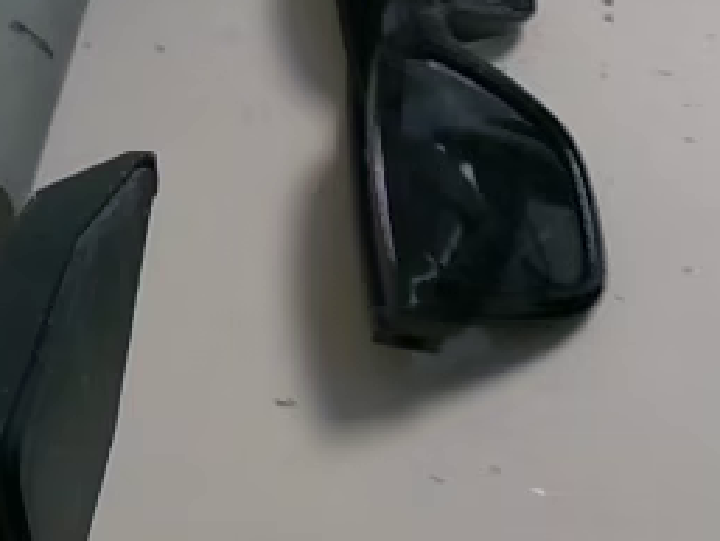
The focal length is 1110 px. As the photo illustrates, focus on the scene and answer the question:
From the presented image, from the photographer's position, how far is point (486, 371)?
22.0 centimetres

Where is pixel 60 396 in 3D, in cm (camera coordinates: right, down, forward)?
(-2.5, 1.0, 9.3)

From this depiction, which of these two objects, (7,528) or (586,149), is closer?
(7,528)

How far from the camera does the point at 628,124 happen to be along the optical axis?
26.6 cm

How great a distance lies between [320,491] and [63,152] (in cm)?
9.2

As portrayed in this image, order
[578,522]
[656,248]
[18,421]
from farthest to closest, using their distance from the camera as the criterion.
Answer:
[656,248] > [578,522] > [18,421]

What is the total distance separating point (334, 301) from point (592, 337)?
0.053 metres

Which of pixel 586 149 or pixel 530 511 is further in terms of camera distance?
pixel 586 149

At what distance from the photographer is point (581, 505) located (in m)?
0.206

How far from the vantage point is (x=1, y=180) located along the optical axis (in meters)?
0.200

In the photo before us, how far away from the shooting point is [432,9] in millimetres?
246

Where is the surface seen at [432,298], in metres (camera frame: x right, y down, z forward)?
(0.013, 0.005, 0.206)

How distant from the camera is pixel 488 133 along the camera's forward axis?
0.233 m

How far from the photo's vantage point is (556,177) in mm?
233

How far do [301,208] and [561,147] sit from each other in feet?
0.190

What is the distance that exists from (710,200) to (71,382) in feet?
0.631

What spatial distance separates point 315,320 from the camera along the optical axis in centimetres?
22.1

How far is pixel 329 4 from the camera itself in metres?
0.276

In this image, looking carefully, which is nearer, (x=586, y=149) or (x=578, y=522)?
(x=578, y=522)

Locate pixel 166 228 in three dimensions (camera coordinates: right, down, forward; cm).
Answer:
(-4.0, -0.9, 22.9)

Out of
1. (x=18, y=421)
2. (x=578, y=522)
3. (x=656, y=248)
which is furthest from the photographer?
(x=656, y=248)
